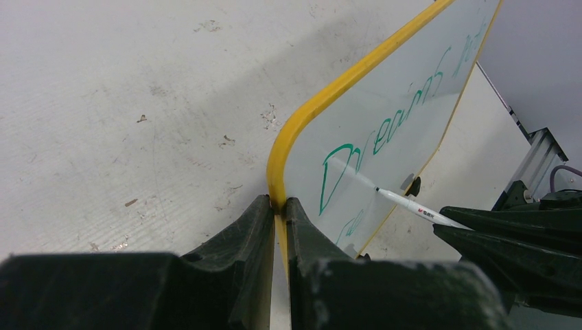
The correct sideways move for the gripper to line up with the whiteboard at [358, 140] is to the right.
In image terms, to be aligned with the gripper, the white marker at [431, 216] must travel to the left.
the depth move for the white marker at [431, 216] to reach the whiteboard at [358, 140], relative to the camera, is closer
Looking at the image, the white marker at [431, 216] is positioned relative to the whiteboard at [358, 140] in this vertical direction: down.
